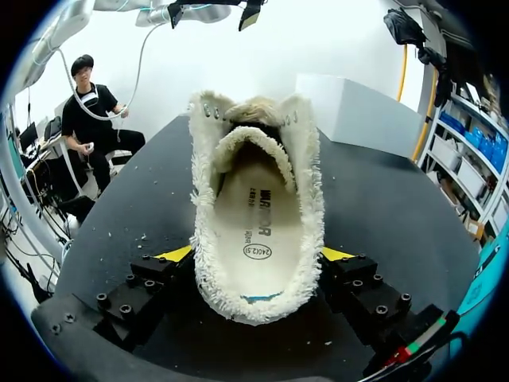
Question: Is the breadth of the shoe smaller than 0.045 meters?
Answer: No.

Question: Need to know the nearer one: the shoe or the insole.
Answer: The insole is closer to the camera.

